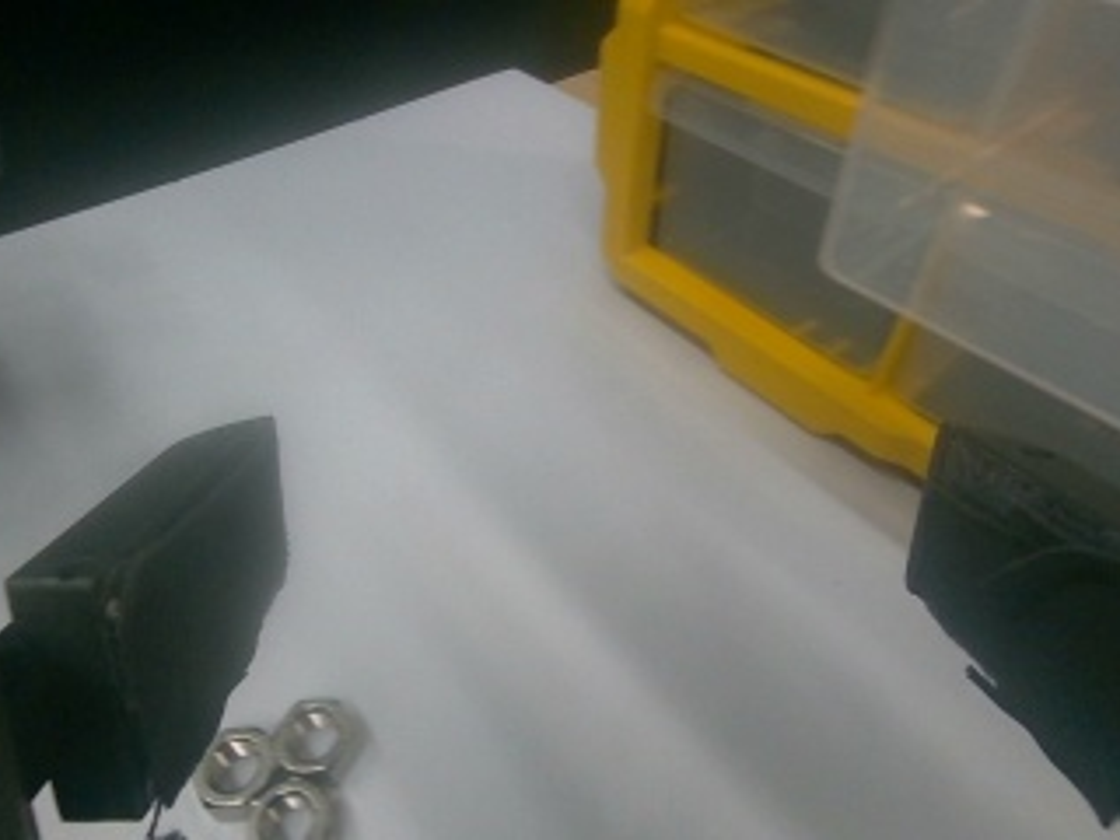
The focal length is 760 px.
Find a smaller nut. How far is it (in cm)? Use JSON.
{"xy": [323, 733], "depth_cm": 22.2}
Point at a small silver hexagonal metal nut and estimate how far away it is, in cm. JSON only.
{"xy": [292, 803], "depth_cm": 20.8}
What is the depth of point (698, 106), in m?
0.273
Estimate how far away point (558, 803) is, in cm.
20.7
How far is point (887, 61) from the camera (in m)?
0.214
